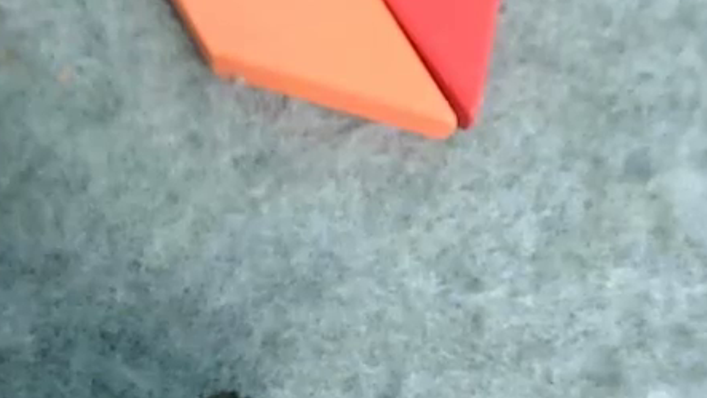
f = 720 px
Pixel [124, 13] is 0.0 centimeters above the tabletop.
